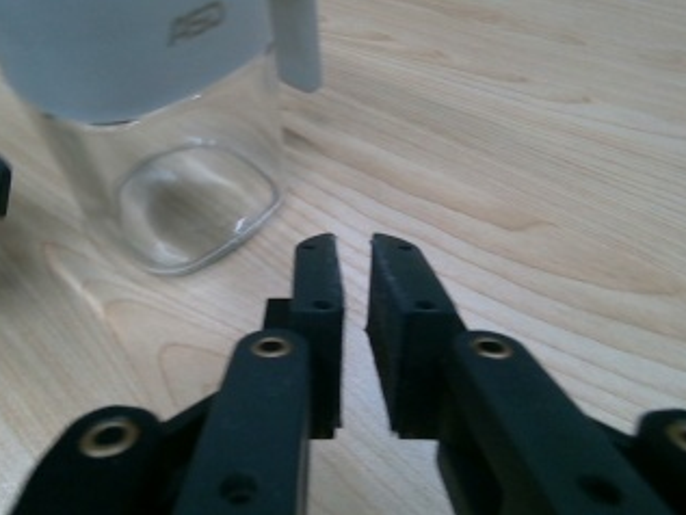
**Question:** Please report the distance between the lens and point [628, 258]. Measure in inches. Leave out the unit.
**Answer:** 7.1

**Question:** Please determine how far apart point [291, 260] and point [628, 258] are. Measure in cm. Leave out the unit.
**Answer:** 12.6

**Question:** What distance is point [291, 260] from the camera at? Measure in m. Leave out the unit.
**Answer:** 0.179

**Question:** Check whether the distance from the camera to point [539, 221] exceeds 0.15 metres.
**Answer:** yes

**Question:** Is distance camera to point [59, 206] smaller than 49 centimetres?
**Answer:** yes

